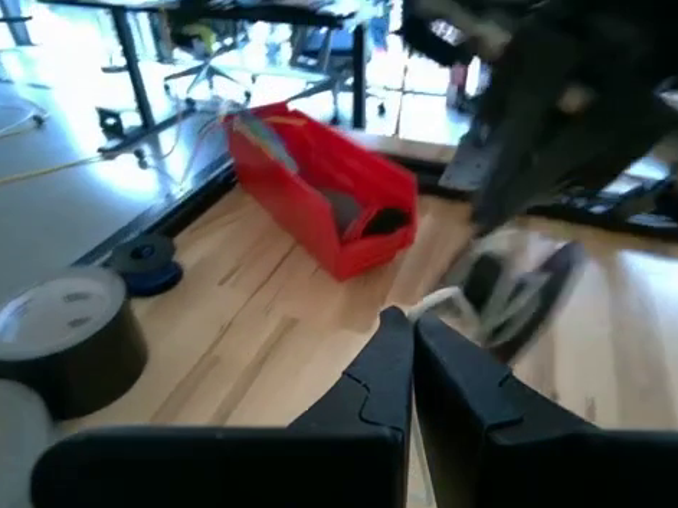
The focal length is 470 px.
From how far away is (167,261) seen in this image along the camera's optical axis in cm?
49.7

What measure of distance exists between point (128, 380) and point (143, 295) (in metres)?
0.117

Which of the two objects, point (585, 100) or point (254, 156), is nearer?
point (585, 100)

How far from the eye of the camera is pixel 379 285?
50.2 cm

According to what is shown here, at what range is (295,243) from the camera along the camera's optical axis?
0.563m

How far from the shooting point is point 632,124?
0.175 metres

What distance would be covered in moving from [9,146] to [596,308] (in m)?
3.181

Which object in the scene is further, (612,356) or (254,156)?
(254,156)

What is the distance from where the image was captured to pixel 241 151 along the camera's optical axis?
2.019 feet

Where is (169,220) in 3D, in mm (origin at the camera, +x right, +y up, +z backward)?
(-207, 40, -577)

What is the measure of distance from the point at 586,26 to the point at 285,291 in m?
0.374

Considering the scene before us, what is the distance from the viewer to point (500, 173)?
0.574 ft

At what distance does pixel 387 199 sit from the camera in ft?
1.730

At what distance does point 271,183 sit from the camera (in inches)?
22.11

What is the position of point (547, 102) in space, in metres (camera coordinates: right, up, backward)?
(0.082, 0.059, -0.179)

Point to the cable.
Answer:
(438, 301)

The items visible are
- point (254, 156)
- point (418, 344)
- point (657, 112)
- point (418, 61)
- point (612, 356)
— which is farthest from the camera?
point (254, 156)

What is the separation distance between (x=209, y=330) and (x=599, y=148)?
0.375 metres
